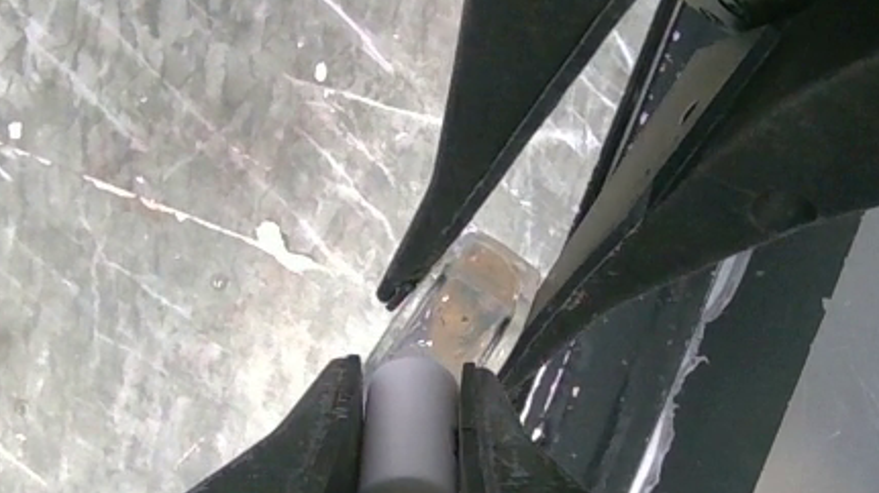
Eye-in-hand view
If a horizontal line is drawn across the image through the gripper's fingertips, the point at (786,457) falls below it.
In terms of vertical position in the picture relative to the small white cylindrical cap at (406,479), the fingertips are further up.
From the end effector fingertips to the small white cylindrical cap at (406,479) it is 3 centimeters.
